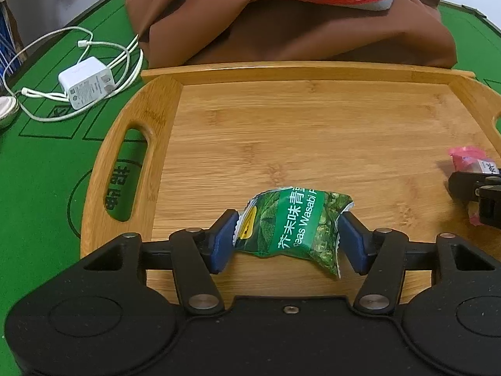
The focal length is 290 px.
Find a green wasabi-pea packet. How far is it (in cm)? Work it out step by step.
Position in the image: (292, 229)
Edges: (286, 256), (299, 188)
Span in pixels = √((299 − 286)² + (256 − 188)²) = 69 px
True span ≈ 3.7 cm
Depth = focal length × true span / span in pixels = 290 × 3.7 / 69 = 15.6 cm
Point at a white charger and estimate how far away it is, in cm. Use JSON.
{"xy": [86, 88], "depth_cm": 24.3}
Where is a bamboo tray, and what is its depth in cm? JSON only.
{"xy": [331, 135], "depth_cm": 23.0}
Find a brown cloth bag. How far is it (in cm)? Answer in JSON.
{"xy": [292, 18], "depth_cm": 25.8}
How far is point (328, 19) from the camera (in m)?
0.260
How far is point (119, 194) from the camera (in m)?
0.188
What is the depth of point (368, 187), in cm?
19.6
